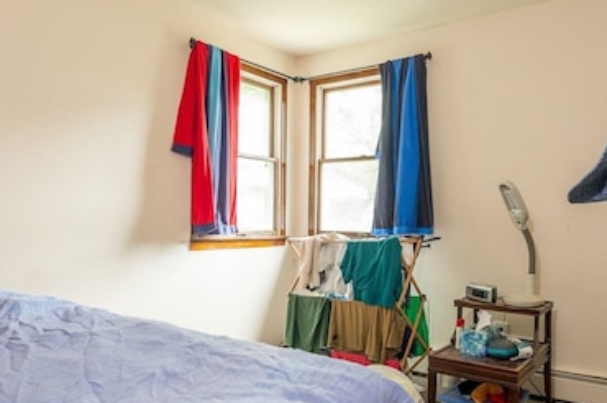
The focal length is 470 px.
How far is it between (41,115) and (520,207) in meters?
2.74

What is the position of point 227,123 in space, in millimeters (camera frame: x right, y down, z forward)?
(-539, -548, 3353)

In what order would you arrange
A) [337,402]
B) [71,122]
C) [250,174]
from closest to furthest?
[337,402] → [71,122] → [250,174]

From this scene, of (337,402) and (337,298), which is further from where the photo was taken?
(337,298)

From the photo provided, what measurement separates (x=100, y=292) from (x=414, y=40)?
9.16 feet

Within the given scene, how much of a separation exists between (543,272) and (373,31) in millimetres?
2116

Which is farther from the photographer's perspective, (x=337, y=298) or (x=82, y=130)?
(x=337, y=298)

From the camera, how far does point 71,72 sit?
2660 mm

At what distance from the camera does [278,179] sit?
404cm

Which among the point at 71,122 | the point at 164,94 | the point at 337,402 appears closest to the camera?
the point at 337,402

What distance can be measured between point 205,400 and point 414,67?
2965mm

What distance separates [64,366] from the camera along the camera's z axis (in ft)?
4.05

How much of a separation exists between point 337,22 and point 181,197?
66.0 inches

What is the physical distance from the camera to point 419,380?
127 inches

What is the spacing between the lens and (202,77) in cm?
320

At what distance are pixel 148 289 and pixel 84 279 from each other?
1.38 feet

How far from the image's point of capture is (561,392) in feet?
9.38

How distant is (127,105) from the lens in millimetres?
2922

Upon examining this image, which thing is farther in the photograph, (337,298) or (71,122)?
(337,298)

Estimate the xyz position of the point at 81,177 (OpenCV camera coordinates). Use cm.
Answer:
(-126, -13, 270)

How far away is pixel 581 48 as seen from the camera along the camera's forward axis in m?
2.92

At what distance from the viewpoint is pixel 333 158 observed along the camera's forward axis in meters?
4.03

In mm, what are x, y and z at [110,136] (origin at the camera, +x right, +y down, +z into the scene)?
(-1149, -383, 2834)
